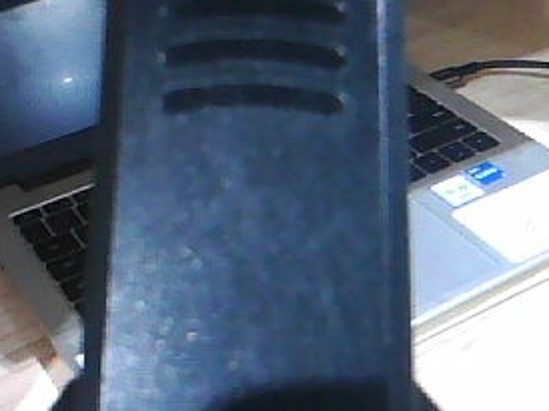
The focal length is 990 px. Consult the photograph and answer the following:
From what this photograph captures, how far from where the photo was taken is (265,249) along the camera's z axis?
9.7cm

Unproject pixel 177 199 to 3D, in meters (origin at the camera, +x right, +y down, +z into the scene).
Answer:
(-0.010, -0.001, 0.097)

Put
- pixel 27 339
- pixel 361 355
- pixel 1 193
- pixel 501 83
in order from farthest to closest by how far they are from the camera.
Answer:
1. pixel 501 83
2. pixel 1 193
3. pixel 27 339
4. pixel 361 355

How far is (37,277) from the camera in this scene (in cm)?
52.2

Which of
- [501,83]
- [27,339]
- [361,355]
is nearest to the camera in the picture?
[361,355]

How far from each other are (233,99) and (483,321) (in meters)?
0.446

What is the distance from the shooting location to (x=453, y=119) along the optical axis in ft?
2.064

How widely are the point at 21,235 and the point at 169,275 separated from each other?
475 mm

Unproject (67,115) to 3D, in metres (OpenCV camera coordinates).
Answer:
(-0.127, -0.055, 0.601)

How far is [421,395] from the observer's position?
11.5cm

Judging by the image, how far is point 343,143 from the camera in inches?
3.89

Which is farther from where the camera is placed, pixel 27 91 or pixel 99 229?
pixel 27 91

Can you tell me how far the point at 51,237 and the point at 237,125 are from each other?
0.467m

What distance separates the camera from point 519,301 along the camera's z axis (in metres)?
0.536

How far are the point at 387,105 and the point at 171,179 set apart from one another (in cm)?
2.3

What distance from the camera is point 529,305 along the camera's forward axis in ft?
1.784

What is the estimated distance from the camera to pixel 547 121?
64.3cm

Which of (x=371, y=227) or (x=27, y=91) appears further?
(x=27, y=91)

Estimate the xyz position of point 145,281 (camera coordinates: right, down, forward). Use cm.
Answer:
(-1.3, 0.7, 9.5)

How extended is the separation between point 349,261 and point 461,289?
418mm

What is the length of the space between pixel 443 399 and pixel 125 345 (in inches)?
18.42

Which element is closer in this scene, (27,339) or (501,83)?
(27,339)

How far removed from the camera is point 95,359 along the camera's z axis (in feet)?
0.309
